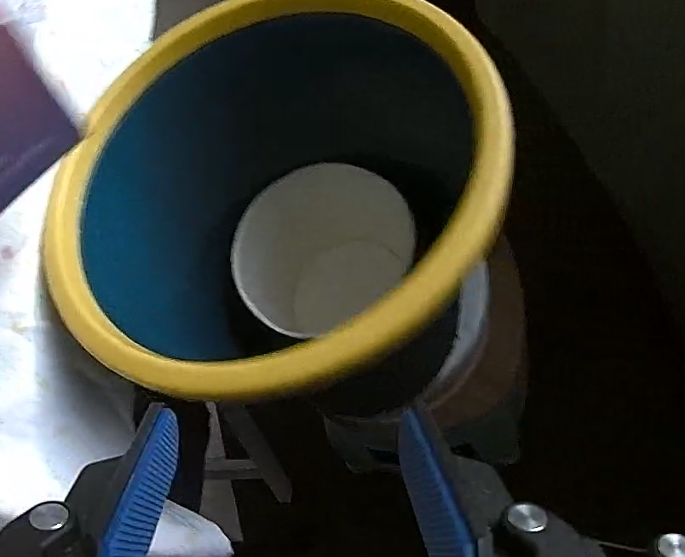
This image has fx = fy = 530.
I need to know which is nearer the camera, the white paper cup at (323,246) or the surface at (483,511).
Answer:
surface at (483,511)
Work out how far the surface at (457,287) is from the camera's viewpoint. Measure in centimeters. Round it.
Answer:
18
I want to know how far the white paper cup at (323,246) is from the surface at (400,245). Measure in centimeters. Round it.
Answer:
6
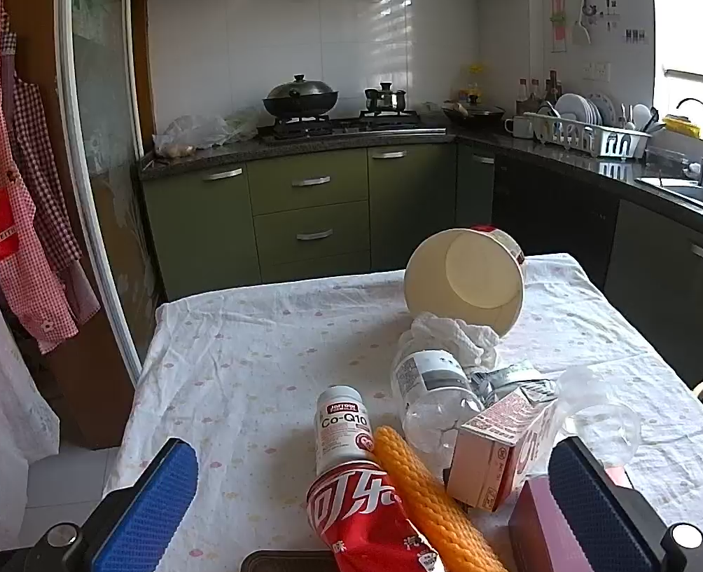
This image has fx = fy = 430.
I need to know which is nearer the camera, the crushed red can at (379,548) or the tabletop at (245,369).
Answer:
crushed red can
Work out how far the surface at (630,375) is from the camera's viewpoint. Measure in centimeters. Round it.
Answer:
39
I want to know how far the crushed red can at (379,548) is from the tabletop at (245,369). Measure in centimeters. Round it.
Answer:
29
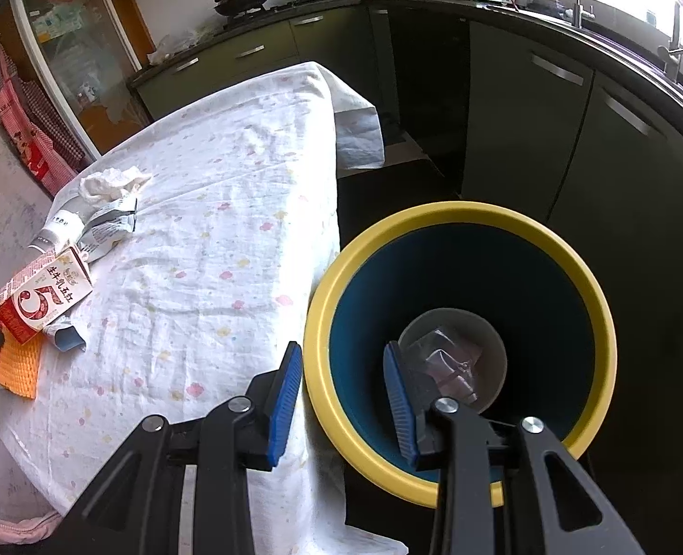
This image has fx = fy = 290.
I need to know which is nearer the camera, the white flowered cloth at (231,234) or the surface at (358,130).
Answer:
white flowered cloth at (231,234)
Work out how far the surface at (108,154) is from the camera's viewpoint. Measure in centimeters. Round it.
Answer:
37
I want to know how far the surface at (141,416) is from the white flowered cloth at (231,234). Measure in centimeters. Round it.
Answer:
14
